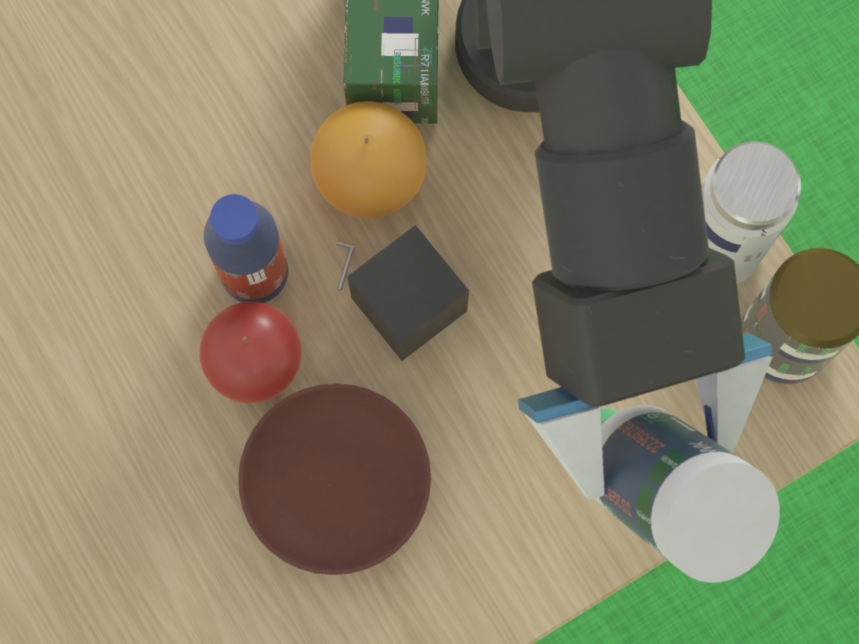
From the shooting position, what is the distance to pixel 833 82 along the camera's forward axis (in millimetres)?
2066

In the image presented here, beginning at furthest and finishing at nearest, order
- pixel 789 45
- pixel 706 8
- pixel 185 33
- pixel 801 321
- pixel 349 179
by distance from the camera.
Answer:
1. pixel 789 45
2. pixel 185 33
3. pixel 349 179
4. pixel 801 321
5. pixel 706 8

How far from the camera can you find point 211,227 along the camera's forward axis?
111.2cm

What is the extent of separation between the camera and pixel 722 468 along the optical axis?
76.6 centimetres

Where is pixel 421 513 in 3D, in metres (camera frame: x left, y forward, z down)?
(0.005, 1.147, 0.128)

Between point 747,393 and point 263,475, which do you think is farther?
point 263,475

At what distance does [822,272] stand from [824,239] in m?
0.956

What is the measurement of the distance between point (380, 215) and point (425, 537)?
0.224 metres

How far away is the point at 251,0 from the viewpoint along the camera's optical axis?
4.155ft

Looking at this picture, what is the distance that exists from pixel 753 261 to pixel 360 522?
319mm

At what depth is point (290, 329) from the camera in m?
1.158

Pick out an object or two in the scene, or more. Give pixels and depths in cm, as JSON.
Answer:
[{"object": "jar", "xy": [749, 202], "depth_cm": 107.2}, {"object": "bottle", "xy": [245, 249], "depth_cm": 110.7}]

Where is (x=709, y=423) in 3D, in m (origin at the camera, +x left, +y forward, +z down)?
(-0.136, 0.832, 0.049)

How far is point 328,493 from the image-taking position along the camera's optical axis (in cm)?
117.6

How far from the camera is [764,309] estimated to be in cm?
111.1

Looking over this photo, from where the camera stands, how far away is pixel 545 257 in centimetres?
122.0

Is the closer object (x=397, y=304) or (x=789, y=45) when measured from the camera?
(x=397, y=304)

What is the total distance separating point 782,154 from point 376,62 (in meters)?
0.284
